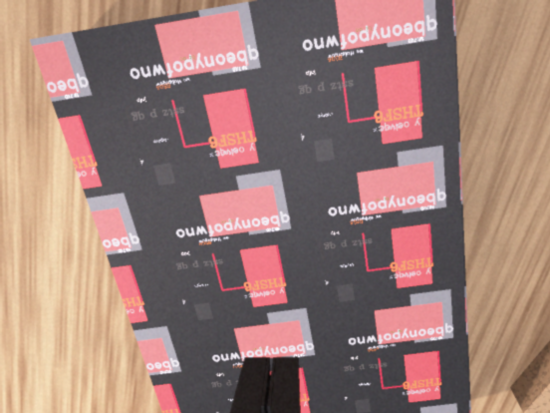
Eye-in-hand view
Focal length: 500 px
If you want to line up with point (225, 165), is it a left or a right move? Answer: left
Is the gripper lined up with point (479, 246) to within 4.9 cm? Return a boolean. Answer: False
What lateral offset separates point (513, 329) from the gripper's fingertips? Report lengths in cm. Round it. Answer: 12 right
